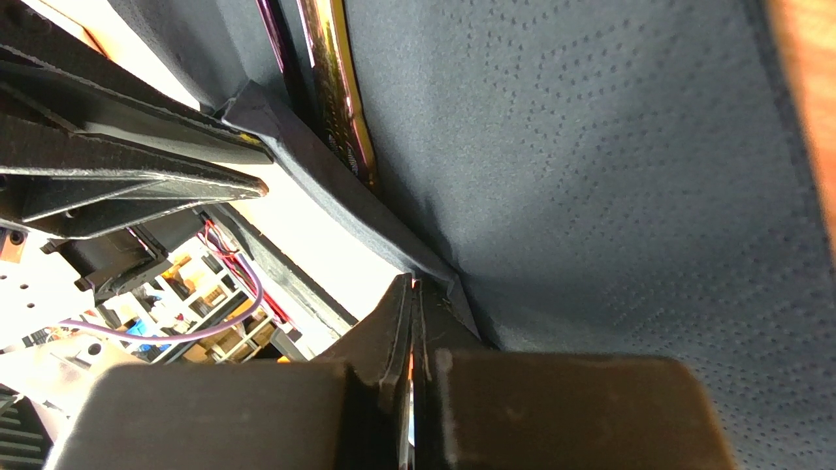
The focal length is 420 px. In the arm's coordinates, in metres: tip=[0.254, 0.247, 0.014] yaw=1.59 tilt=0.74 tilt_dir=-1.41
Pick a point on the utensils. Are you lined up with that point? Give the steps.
Utensils: at (339, 98)
Spot straight below the gripper: (418, 274)
Offset right in the image ≈ -0.020 m
Offset up in the image ≈ 0.069 m
Image right, in the arm's axes = (cos(yaw), sin(yaw)) = (cos(1.59), sin(1.59)) = (-0.019, 1.000)
Image up, in the arm's axes = (-sin(yaw), cos(yaw)) = (-1.000, -0.019)
Move = offset right × image right + offset up × image up = -0.020 × (-0.019, 1.000) + 0.069 × (-1.000, -0.019) = (-0.069, -0.021) m
Goal = tip + move = (0.254, 0.247) + (-0.069, -0.021) = (0.185, 0.226) m
Distance to move = √((-0.069)² + (-0.021)²) = 0.072 m
Lined up (within 0.02 m)? 0.072 ≥ 0.02, so no
